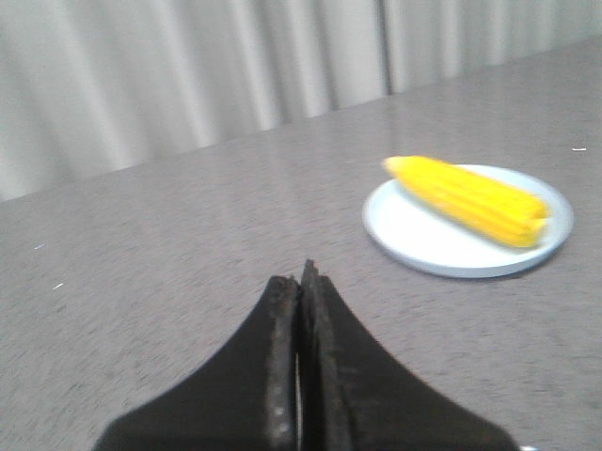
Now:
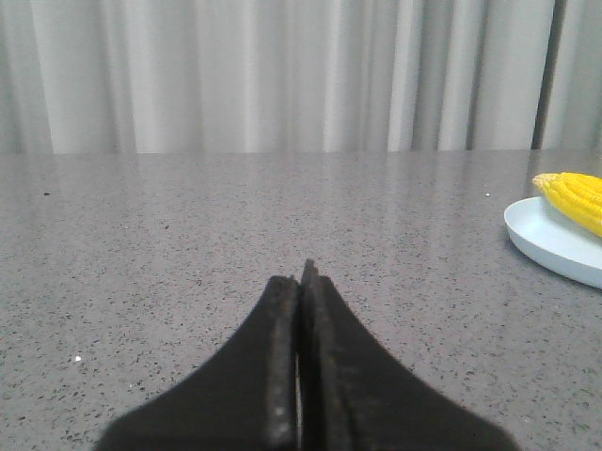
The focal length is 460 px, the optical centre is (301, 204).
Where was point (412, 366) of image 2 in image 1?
hidden
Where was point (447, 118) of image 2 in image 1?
[306, 84]
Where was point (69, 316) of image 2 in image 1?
out of view
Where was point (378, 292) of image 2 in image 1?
hidden
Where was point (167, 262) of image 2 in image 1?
[67, 362]
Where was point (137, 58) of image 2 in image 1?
out of view
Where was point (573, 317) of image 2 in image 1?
[428, 316]
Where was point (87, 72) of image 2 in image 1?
out of view
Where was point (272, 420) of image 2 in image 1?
on the gripper
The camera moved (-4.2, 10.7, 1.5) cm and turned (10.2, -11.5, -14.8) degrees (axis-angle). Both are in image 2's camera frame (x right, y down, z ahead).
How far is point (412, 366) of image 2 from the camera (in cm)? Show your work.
Match in image 1: hidden, so can't triangulate
Depth by eye ≈ 25.6 cm
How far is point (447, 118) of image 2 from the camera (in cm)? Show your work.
Match in image 1: (306, 84)
Lens distortion: small
Without the rotation = (306, 84) rotated by (-10.2, 11.5, 14.8) degrees = (418, 183)
Parallax in y = 183 − 118 = 65 px
Pixels from centre = 183 − 204 = -21 px
Depth = (focal length × move down − pixels from centre × move ahead) / parallax = (460 × 10.7 − (-21) × 1.5) / 65 = (4922 − (-31.5)) / 65 = 4953.5 / 65 = 76.2 cm
